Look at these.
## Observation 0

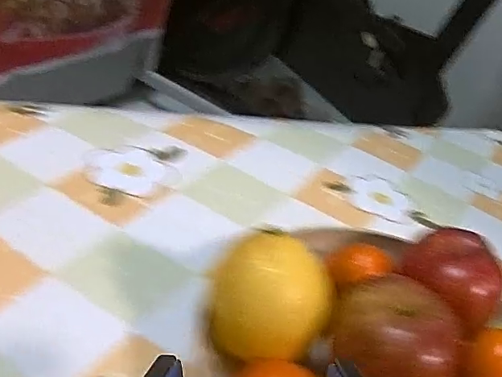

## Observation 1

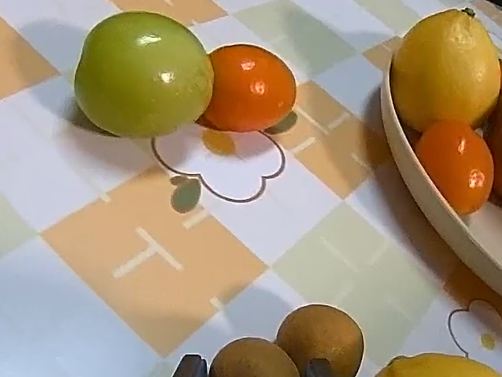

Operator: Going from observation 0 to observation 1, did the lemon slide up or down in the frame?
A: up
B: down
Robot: A
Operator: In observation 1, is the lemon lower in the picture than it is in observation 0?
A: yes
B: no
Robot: B
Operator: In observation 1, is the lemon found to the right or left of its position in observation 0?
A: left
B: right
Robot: B
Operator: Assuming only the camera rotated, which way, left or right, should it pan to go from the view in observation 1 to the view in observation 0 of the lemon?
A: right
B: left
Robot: A
